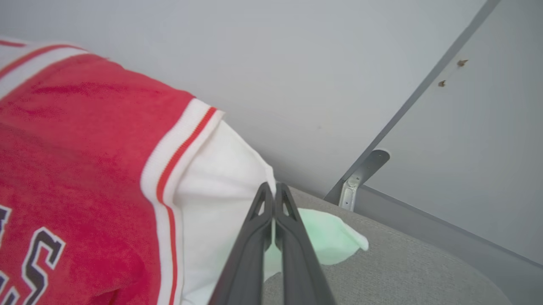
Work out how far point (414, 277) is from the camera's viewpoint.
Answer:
approximately 0.259 meters
